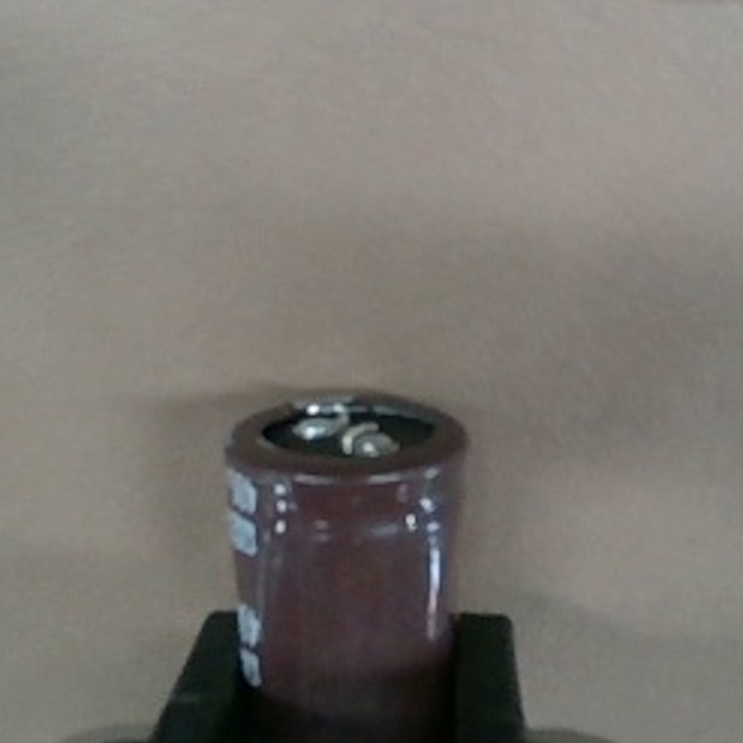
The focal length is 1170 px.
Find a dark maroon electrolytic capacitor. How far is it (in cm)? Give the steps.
Pixel: (341, 588)
Edges: (242, 666), (449, 666)
Span in the image = 449 - 242 = 207 px
True span ≈ 2.5 cm
Distance = focal length × true span / span in the image = 1170 × 2.5 / 207 = 14.1 cm
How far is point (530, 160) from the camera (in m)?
0.154
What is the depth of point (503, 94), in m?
0.152
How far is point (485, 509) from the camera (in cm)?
16.5
